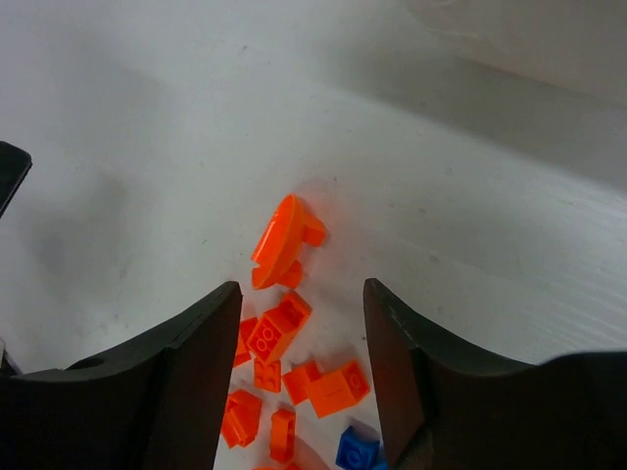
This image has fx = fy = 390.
Query: Select the object farther from the gripper's fingertips: the orange brick located at column 301, row 376 or the orange lego located at column 292, row 225.
Result: orange brick
Query: Should the gripper translate right or left in the image frame to decrease separation from the blue lego located at column 358, row 452?
Result: right
Query: Tell me whether the orange brick located at column 301, row 376 needs to go down or up in the image to reach the blue lego located at column 358, row 452.
Result: down
